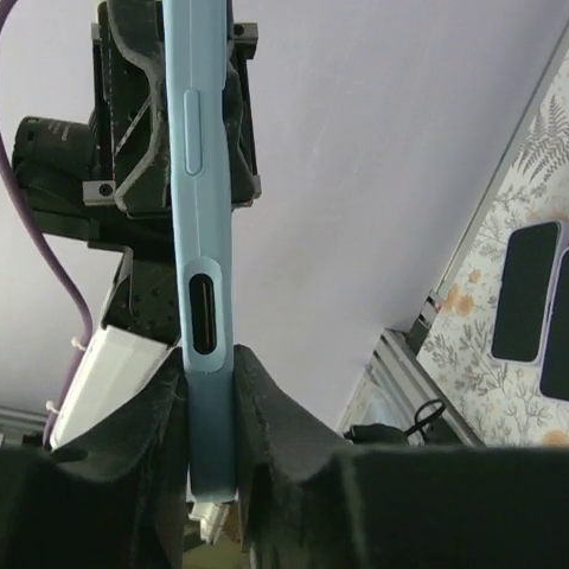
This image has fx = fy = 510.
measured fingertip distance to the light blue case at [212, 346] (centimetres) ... 3
